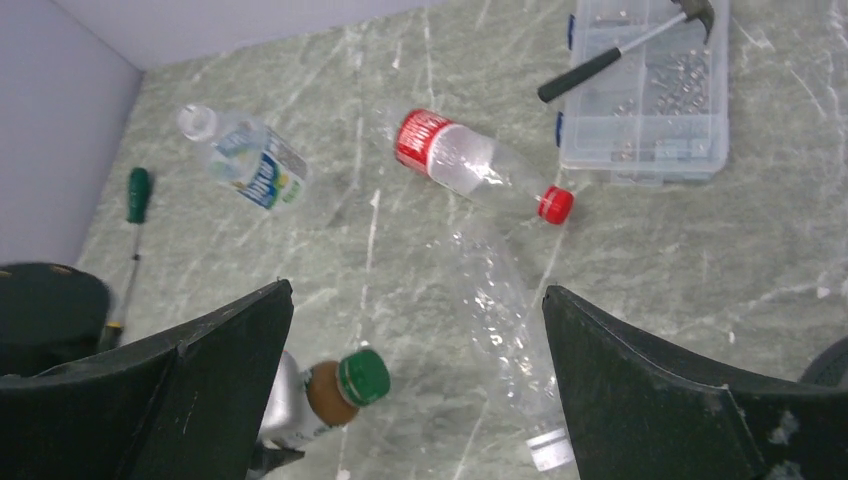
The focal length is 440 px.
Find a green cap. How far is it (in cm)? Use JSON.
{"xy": [363, 370], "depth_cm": 32.2}
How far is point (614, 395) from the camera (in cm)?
8.9
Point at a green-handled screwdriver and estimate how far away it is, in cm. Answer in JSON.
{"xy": [139, 184], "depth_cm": 63.6}
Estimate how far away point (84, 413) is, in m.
0.063
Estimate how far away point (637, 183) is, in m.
0.405
